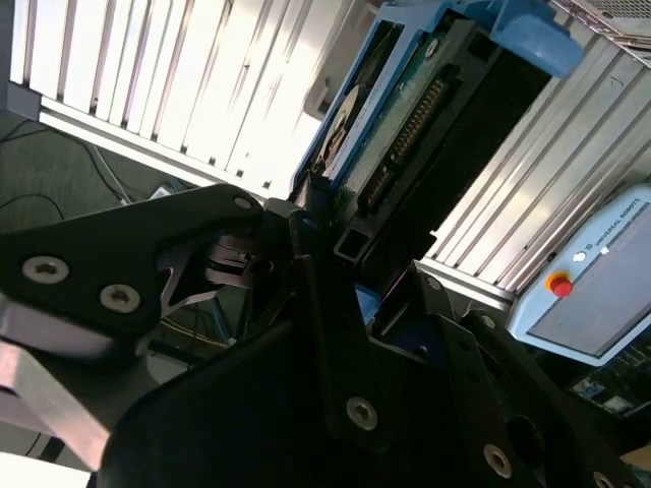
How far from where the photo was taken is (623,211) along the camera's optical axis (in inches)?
21.36

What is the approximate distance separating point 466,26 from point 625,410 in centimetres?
248.0

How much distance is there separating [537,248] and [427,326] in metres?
0.597

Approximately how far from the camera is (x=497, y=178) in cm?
56.0

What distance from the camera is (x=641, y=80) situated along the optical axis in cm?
49.3

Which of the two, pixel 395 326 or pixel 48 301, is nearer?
pixel 48 301

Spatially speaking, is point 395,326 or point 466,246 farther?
point 466,246

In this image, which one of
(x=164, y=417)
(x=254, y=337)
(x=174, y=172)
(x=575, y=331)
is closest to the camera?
(x=164, y=417)

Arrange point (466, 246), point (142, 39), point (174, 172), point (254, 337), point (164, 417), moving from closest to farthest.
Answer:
point (164, 417), point (254, 337), point (142, 39), point (174, 172), point (466, 246)

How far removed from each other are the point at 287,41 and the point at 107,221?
1.484ft

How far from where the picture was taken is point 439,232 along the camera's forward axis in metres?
0.604

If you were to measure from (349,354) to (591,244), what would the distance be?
0.622 m

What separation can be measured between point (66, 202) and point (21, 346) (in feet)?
5.622

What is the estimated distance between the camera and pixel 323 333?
7.7 centimetres

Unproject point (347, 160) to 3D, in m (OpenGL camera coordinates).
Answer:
(0.008, 0.029, -0.141)

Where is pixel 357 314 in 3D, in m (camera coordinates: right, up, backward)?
(0.007, -0.016, -0.087)

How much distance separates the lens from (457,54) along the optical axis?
0.300 feet

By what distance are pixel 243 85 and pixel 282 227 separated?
0.432 metres

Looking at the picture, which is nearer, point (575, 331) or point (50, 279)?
point (50, 279)

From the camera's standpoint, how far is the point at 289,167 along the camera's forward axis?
21.74 inches

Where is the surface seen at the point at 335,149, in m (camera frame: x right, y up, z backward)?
(0.005, 0.039, -0.172)

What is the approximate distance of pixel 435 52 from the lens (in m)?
0.104

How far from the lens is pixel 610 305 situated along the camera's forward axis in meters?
0.637
